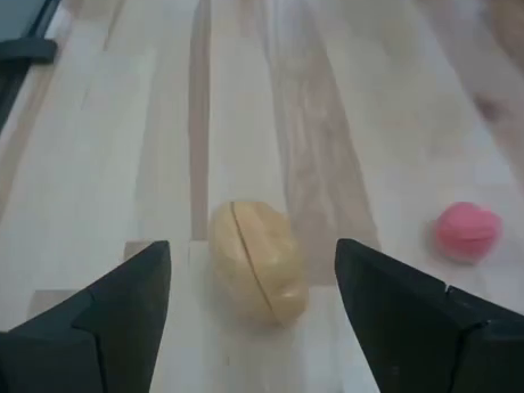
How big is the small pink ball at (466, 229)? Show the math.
Real span: about 2.8 cm
Endpoints: (453, 257), (479, 206)
Apparent span = sqrt((479 - 453)^2 + (257 - 206)^2) = 57 px
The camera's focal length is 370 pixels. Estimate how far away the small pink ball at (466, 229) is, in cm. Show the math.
Distance from the camera = focal length * real span / apparent span = 370 * 2.8 / 57 = 18.2 cm
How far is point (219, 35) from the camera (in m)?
0.30
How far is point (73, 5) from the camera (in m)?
0.34
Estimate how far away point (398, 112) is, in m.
0.25
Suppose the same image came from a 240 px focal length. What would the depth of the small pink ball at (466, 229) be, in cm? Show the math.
Distance from the camera = focal length * real span / apparent span = 240 * 2.8 / 57 = 11.8 cm
